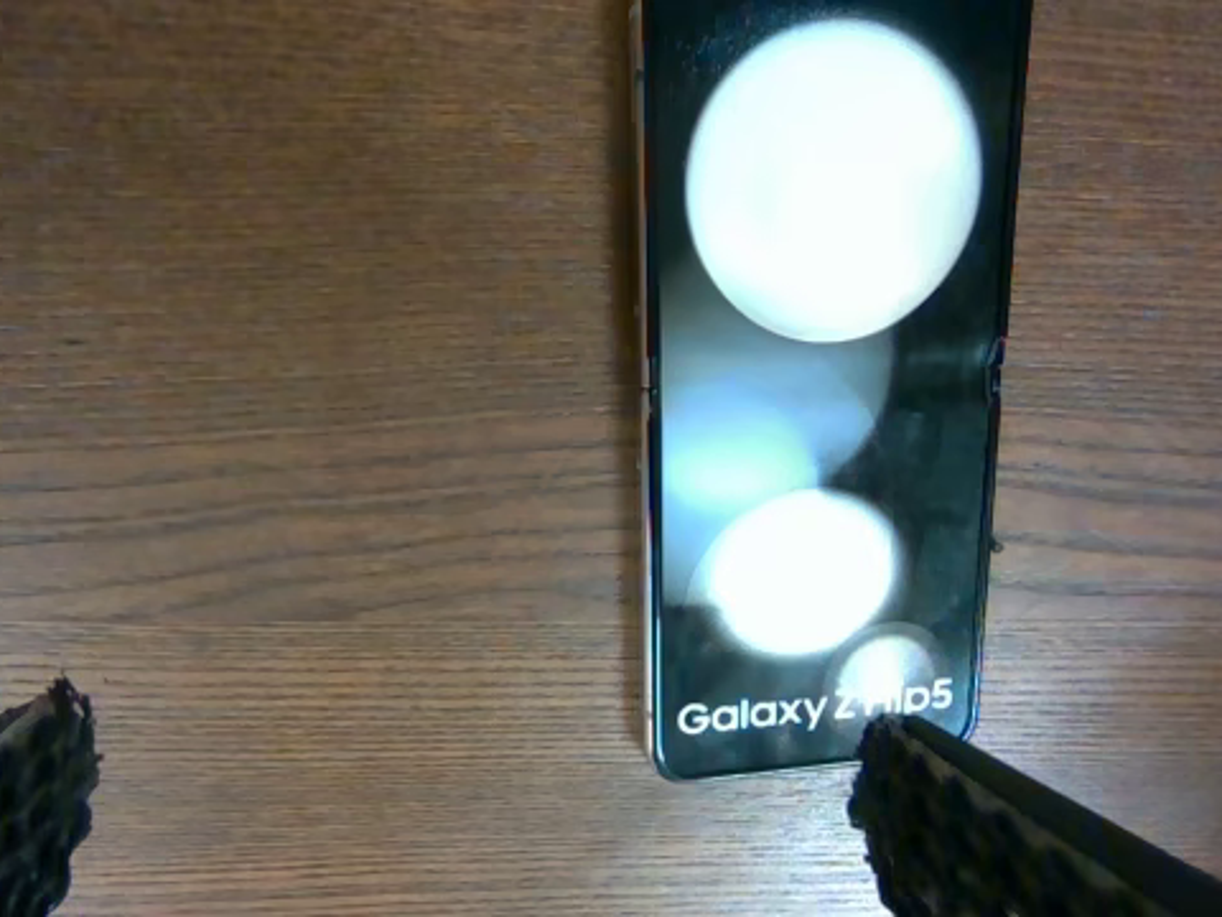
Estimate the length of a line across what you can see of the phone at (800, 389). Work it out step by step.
Actual span ≈ 7.2 cm
Edge pixels: (642, 389), (999, 389)
Apparent span = 999 - 642 = 357 px
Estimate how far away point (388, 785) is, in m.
0.172
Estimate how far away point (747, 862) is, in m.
0.184
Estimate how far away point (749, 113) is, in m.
0.146
